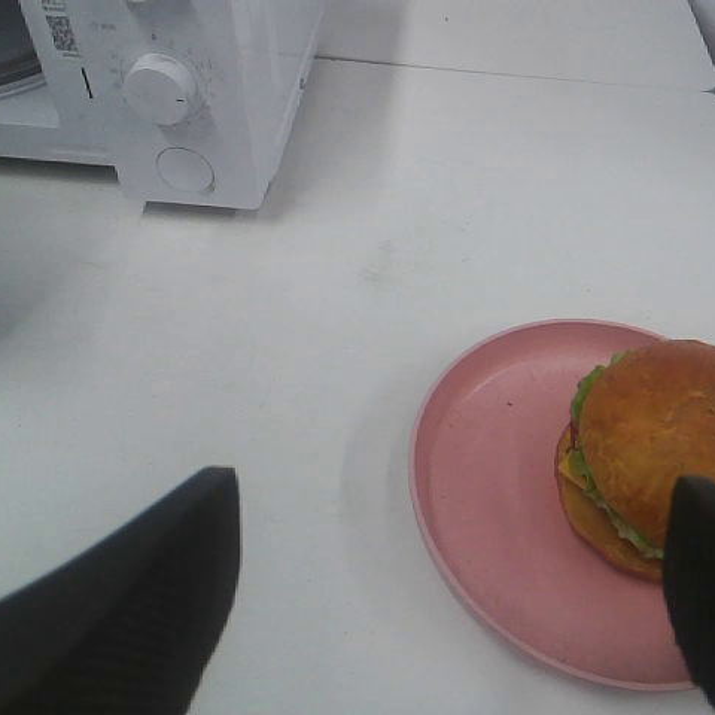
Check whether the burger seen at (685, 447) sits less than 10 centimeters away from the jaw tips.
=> no
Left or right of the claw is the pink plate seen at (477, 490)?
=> right
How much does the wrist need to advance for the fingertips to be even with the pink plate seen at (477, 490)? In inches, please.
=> 9.0 inches
